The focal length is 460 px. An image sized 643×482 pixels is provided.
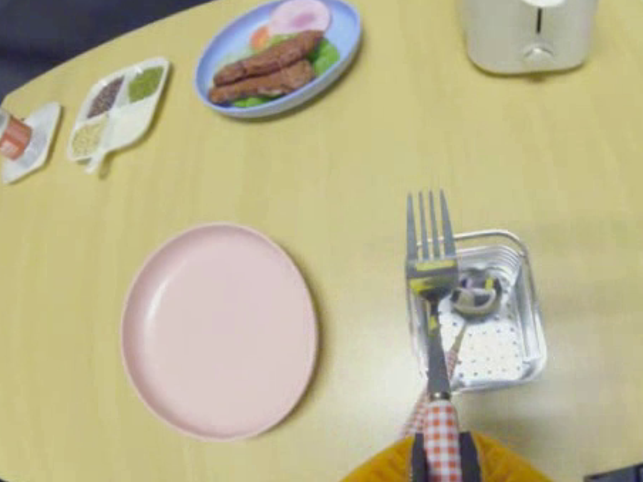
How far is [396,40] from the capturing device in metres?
0.459

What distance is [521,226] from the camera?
33.6 centimetres

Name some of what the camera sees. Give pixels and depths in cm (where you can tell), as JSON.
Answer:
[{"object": "small divided tray", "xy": [120, 105], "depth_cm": 52.9}, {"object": "fork", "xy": [431, 266]}, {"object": "desk", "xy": [639, 204], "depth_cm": 30.8}, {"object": "blue plate", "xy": [279, 56], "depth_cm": 44.4}, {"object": "wire cutlery holder", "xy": [512, 331]}, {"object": "pink plate", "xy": [221, 327], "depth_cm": 38.7}]

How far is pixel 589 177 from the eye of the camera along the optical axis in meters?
0.332

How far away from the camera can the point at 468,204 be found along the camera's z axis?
1.179ft

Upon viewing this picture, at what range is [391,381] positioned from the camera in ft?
1.067

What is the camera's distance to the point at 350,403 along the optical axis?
12.96 inches

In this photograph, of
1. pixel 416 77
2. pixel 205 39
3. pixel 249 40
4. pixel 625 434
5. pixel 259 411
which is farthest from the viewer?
pixel 205 39

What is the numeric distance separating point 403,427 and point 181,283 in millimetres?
242

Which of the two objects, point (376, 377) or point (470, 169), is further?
point (470, 169)

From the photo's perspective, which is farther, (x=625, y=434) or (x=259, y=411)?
(x=259, y=411)

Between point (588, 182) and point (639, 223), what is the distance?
0.196ft

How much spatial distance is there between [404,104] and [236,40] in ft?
0.823

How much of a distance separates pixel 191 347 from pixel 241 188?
17.6 cm

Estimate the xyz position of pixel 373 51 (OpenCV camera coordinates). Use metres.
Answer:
(0.045, -0.237, 0.462)

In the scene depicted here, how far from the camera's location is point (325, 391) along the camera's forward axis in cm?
33.9

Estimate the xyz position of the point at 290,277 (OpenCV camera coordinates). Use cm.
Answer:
(-2.6, 3.4, 37.6)

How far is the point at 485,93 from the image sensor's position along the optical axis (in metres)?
0.397
